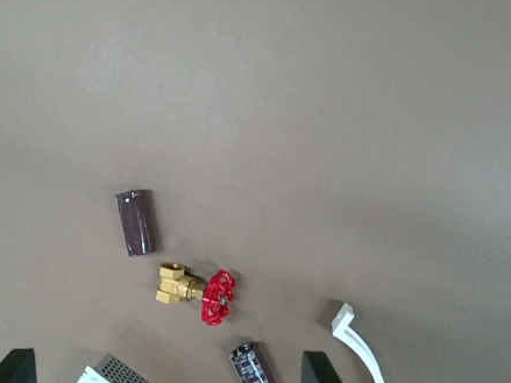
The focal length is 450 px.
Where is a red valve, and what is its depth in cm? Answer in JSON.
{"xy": [218, 295], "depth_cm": 39.8}
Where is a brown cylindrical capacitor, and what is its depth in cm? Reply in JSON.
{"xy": [135, 204], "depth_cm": 42.5}
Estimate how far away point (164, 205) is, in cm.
44.3
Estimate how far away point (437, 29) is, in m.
0.372
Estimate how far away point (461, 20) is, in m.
0.368
